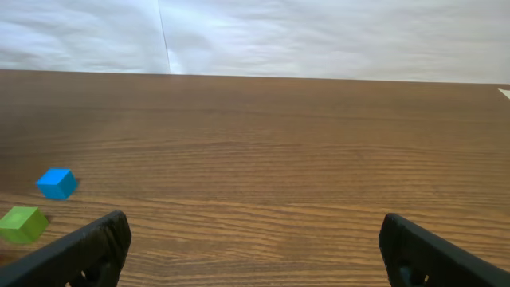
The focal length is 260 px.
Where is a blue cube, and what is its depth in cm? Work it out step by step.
Position in the image: (57, 183)
Opposite edges: (45, 196), (70, 171)
Size in pixels = sqrt((70 - 45)**2 + (196 - 171)**2) = 35 px
Physical size ~ 4.1 cm
Depth = focal length * physical size / size in pixels = 260 * 4.1 / 35 = 30.5 cm
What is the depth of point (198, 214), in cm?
30.0
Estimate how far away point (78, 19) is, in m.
0.562
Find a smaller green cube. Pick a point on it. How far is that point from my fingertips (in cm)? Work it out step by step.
Where the fingertips would meet: at (254, 226), depth ~ 9.9 cm
Smaller green cube: at (24, 223), depth ~ 25.8 cm
Forward = object depth - fingertip depth = 25.8 - 9.9 = 15.9 cm
Right of the fingertips ~ -22.9 cm
Down from the fingertips ~ 4.7 cm
Total distance = sqrt(forward**2 + right**2 + down**2) = sqrt(15.9**2 + (-22.9)**2 + 4.7**2) = 28.3 cm
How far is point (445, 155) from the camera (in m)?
0.389
